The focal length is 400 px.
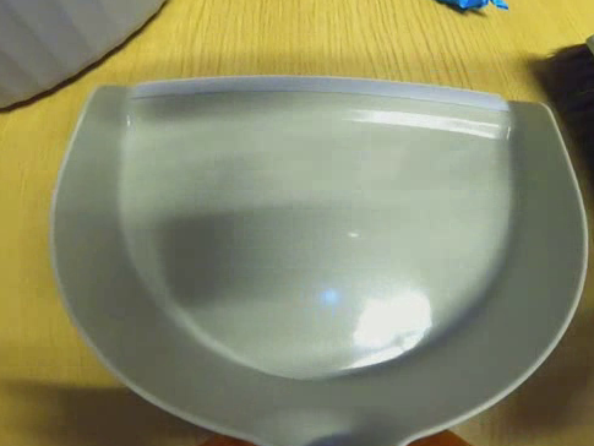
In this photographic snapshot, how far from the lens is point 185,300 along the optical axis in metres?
0.146

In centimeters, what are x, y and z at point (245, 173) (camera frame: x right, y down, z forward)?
(-2.1, -2.3, 15.7)

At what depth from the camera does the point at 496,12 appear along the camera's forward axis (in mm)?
217

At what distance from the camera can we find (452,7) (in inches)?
8.51

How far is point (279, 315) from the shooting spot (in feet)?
0.474

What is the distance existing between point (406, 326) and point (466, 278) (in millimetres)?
33

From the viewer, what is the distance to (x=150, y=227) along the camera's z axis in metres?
0.152

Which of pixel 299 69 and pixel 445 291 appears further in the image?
pixel 299 69

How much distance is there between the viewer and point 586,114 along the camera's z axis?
18.1cm

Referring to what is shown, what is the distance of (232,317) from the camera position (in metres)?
0.144

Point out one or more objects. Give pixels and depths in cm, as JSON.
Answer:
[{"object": "grey dustpan", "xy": [320, 222], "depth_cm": 15.3}]

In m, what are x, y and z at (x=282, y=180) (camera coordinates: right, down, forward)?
(-0.006, -0.019, 0.157)

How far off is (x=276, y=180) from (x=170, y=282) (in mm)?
62

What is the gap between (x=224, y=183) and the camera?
15.7cm

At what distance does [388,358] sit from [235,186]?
9.7 cm

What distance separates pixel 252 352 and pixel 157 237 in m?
0.064
